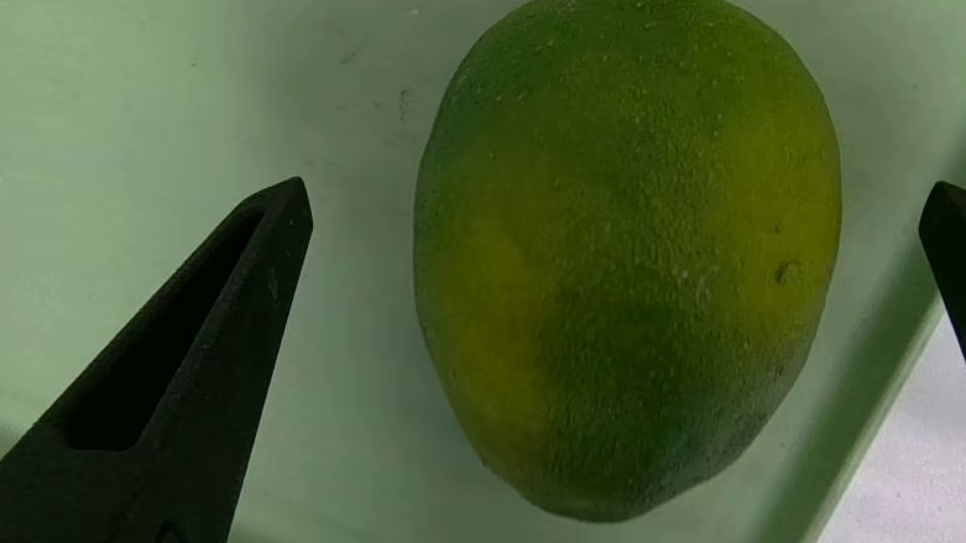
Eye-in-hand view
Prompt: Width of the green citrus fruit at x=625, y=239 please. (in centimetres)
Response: Around 6.1 cm across.

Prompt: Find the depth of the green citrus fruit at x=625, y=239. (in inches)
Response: Maybe 3.8 in.

